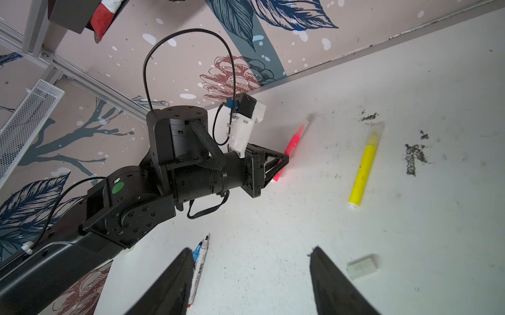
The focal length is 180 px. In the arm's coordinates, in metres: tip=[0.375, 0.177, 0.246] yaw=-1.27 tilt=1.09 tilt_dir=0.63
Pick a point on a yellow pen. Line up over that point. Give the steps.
Yellow pen: at (356, 194)
Where the gripper would land: (334, 264)
Gap right in the picture ≈ 0.054 m
Gap up in the picture ≈ 0.088 m
Picture right, in the arm's axes = (cos(yaw), sin(yaw)) = (cos(-1.27), sin(-1.27)) = (0.296, -0.955)
Picture up, in the arm's axes = (-sin(yaw), cos(yaw)) = (0.955, 0.296)
Move = gap right × picture right + gap up × picture up = 0.054 × (0.296, -0.955) + 0.088 × (0.955, 0.296) = (0.100, -0.026) m
Target = tip + move = (0.375, 0.177) + (0.100, -0.026) = (0.475, 0.151) m
Distance to move = √(0.100² + (-0.026)²) = 0.103 m
Lined up to begin with (within 0.02 m)? 0.103 ≥ 0.02, so no
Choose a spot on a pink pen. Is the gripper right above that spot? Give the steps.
Pink pen: at (295, 139)
Where the gripper would land: (334, 264)
Gap right in the picture ≈ -0.025 m
Gap up in the picture ≈ 0.209 m
Picture right, in the arm's axes = (cos(yaw), sin(yaw)) = (cos(-1.27), sin(-1.27)) = (0.296, -0.955)
Picture up, in the arm's axes = (-sin(yaw), cos(yaw)) = (0.955, 0.296)
Move = gap right × picture right + gap up × picture up = -0.025 × (0.296, -0.955) + 0.209 × (0.955, 0.296) = (0.192, 0.086) m
Target = tip + move = (0.375, 0.177) + (0.192, 0.086) = (0.567, 0.263) m
Distance to move = √(0.192² + 0.086²) = 0.210 m
Lined up (within 0.02 m)? 0.210 ≥ 0.02, so no
